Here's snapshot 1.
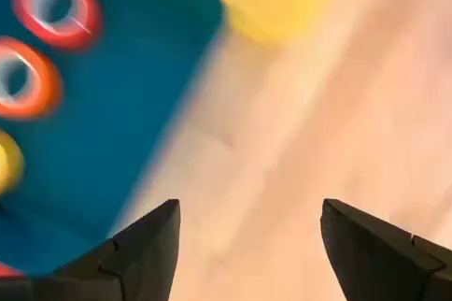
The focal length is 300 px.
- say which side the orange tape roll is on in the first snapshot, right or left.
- left
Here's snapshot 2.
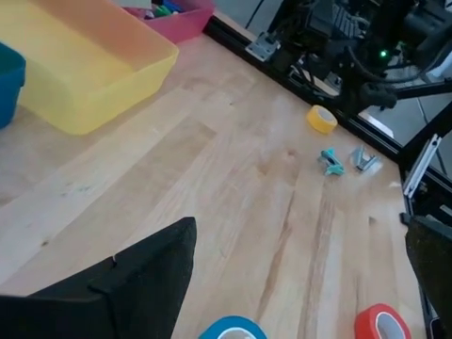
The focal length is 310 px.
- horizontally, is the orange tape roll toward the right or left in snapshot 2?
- right
